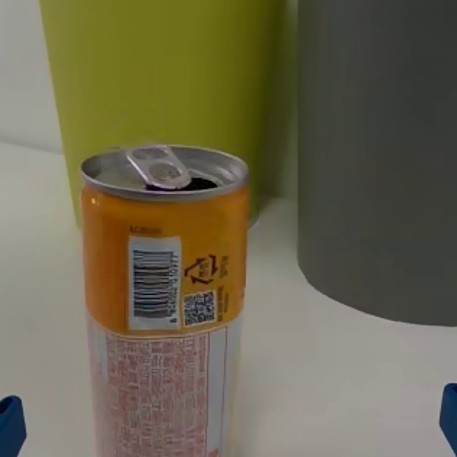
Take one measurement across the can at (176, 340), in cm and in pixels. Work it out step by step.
Real size ≈ 4.8 cm
Endpoints: (88, 340), (239, 340)
Size in the image = 239 - 88 = 151 px
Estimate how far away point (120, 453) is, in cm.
19.2
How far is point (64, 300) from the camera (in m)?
0.363
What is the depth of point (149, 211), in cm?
15.2
